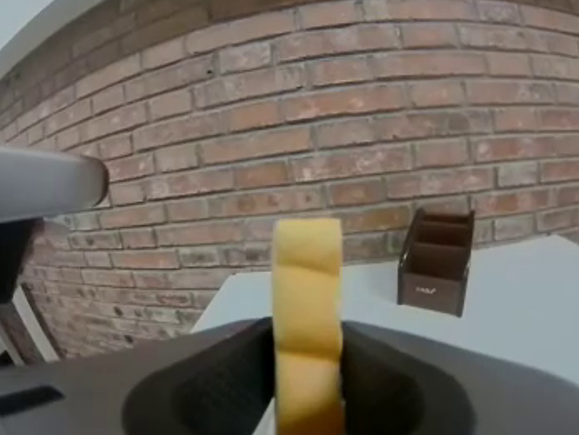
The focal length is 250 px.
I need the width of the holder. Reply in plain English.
Looks like 10.3 cm.

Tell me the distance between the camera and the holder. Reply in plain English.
Depth: 35.1 cm.

